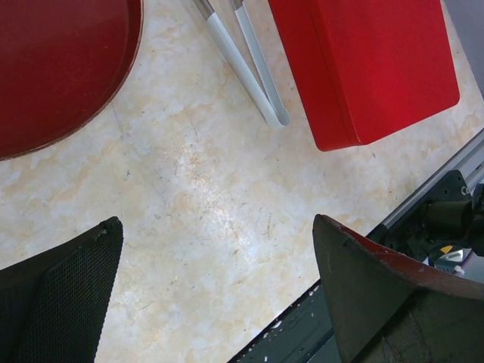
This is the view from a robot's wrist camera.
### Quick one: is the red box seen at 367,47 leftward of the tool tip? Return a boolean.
False

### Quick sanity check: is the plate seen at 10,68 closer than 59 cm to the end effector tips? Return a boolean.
True

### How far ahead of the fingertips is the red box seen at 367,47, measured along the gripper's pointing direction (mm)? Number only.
271

